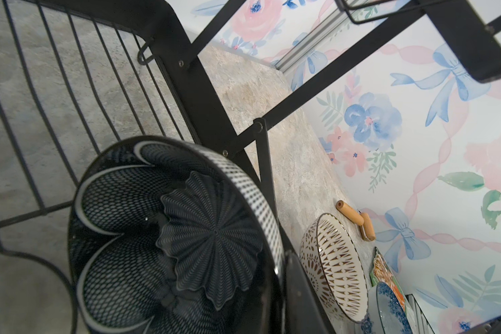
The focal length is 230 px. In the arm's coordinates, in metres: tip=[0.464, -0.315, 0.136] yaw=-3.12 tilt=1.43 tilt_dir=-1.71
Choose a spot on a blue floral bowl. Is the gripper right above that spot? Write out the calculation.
Blue floral bowl: at (389, 313)
Where the gripper would land: (199, 299)
Gap right in the image: about 0.369 m
Gap up in the image: about 0.071 m, after correcting for the viewing angle (in raw pixels, the point is below the landing spot)
Image right, in the arm's axes = (cos(yaw), sin(yaw)) = (cos(-3.12), sin(-3.12)) = (-1.000, -0.022)
Image up, in the arm's axes = (-sin(yaw), cos(yaw)) = (0.022, -1.000)
Move = gap right * image right + gap up * image up = 0.369 * (-1.000, -0.022) + 0.071 * (0.022, -1.000) = (-0.367, -0.079) m
Goal = tip + move = (0.464, -0.315) + (-0.367, -0.079) = (0.097, -0.394) m
Length of the move = sqrt((-0.367)^2 + (-0.079)^2) = 0.375 m
Lined up (within 0.02 m)? 0.375 >= 0.02, so no
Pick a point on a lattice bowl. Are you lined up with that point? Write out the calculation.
Lattice bowl: at (173, 222)
Where the gripper would land: (199, 299)
Gap right in the image: about -0.027 m
Gap up in the image: about 0.030 m
Image right, in the arm's axes = (cos(yaw), sin(yaw)) = (cos(-3.12), sin(-3.12)) = (-1.000, -0.022)
Image up, in the arm's axes = (-sin(yaw), cos(yaw)) = (0.022, -1.000)
Move = gap right * image right + gap up * image up = -0.027 * (-1.000, -0.022) + 0.030 * (0.022, -1.000) = (0.028, -0.029) m
Goal = tip + move = (0.464, -0.315) + (0.028, -0.029) = (0.492, -0.344) m
Length of the move = sqrt(0.028^2 + (-0.029)^2) = 0.040 m
Lined up (within 0.02 m)? 0.040 >= 0.02, so no
